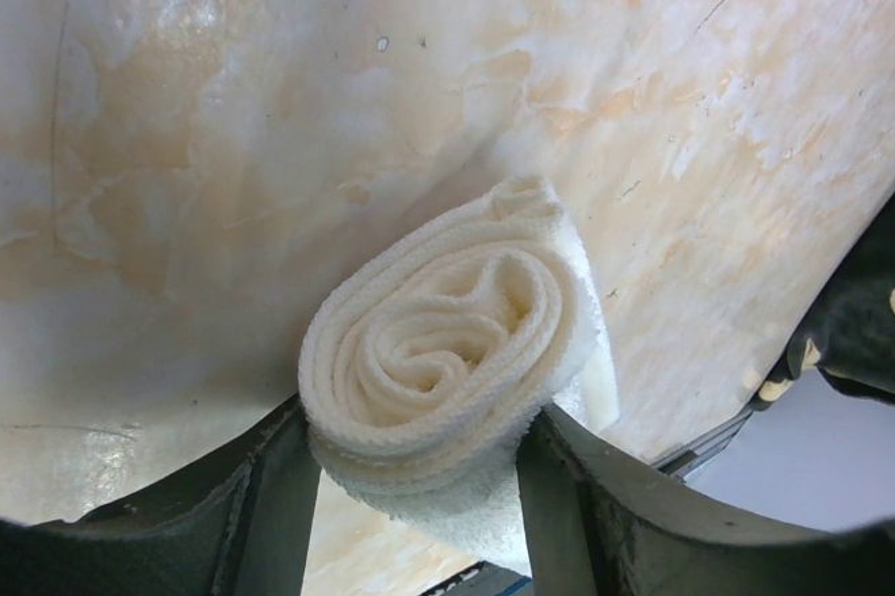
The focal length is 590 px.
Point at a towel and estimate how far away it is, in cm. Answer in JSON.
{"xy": [458, 335], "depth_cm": 12.8}
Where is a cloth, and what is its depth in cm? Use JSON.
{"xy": [884, 335], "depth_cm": 56.4}
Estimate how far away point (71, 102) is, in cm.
8.0
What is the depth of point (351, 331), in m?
0.130
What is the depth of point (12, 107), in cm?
7.6
